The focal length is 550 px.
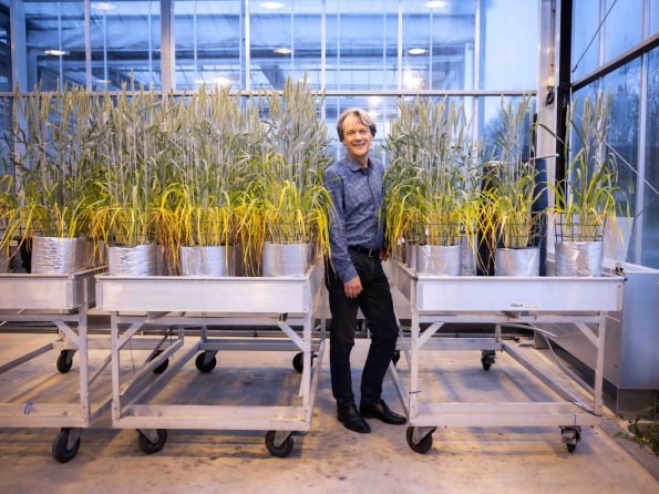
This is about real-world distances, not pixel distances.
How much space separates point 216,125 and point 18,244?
1.16 m

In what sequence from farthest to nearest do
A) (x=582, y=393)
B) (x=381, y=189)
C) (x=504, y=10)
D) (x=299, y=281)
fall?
1. (x=504, y=10)
2. (x=582, y=393)
3. (x=381, y=189)
4. (x=299, y=281)

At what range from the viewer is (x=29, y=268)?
2804mm

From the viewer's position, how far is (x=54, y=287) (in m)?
2.38

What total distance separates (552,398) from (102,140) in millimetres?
2975

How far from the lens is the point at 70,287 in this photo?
2.37 meters

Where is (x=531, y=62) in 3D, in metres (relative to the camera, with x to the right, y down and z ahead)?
(1.86, -1.70, 5.03)

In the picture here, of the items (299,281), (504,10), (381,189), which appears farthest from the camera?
(504,10)

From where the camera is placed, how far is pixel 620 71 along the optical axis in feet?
13.3

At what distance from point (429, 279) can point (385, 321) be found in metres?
0.60

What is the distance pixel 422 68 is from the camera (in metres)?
5.17

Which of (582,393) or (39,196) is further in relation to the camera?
(582,393)

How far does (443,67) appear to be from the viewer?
16.9 feet

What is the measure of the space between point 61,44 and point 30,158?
3.32 m

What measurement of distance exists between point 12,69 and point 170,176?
355 cm

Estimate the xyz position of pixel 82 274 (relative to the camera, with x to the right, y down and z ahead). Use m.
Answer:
(-1.10, 0.12, 2.47)

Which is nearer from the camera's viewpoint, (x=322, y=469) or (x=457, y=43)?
(x=322, y=469)

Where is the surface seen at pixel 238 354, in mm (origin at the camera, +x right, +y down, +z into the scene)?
(-728, 868, 4428)

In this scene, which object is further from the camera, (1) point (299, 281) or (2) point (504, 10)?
(2) point (504, 10)

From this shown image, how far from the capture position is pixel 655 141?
12.5 feet

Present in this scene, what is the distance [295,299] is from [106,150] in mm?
1148

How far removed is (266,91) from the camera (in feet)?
8.37

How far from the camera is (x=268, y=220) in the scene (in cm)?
242
